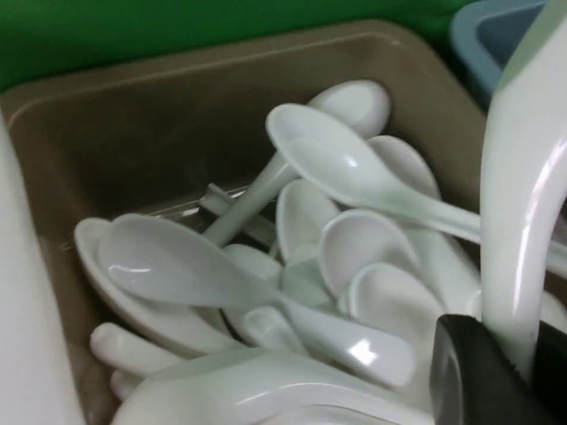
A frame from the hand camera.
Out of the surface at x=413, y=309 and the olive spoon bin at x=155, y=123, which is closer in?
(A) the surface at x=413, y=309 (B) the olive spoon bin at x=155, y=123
(A)
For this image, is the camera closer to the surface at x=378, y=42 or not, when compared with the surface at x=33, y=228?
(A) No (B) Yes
(A)
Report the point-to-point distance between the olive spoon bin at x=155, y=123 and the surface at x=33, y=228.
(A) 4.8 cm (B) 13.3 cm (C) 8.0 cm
(B)
